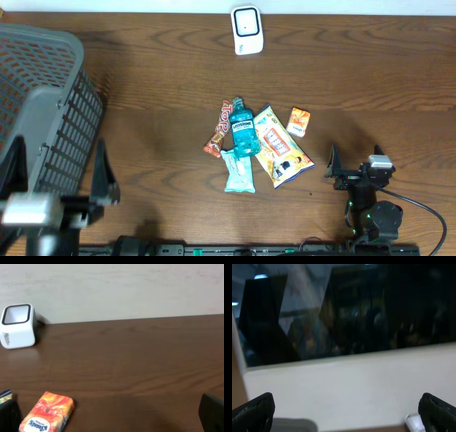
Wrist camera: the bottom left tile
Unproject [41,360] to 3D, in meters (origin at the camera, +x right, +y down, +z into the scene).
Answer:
(-0.168, 0.031, 0.422)

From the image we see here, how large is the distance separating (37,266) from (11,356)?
27.2 centimetres

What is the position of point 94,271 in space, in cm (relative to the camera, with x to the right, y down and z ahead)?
(-5.3, -22.8, 52.7)

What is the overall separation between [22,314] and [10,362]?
0.14 metres

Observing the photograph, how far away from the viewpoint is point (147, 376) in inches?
14.39

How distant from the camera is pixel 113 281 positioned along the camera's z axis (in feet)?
1.78

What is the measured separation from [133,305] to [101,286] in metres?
0.12

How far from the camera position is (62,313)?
0.59 meters

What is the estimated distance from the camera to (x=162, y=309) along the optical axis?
1.974ft

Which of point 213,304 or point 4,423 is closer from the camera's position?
point 4,423

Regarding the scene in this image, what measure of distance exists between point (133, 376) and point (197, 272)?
40.2 centimetres

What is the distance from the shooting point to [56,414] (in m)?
0.26

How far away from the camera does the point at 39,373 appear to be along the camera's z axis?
38.2 centimetres

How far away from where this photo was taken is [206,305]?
1.978 ft

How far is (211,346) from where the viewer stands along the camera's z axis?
1.484ft

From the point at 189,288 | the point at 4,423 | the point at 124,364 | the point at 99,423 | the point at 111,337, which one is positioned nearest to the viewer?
the point at 4,423

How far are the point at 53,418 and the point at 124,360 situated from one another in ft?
0.69

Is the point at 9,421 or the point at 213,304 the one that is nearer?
the point at 9,421

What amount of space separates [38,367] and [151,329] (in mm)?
341

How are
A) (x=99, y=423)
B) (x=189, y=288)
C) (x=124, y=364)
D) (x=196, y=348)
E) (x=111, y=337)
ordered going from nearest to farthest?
(x=99, y=423)
(x=124, y=364)
(x=196, y=348)
(x=111, y=337)
(x=189, y=288)

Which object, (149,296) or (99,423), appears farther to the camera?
(149,296)

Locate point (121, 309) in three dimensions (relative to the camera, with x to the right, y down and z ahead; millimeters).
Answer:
(31, -127, 594)

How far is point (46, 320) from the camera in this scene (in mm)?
600
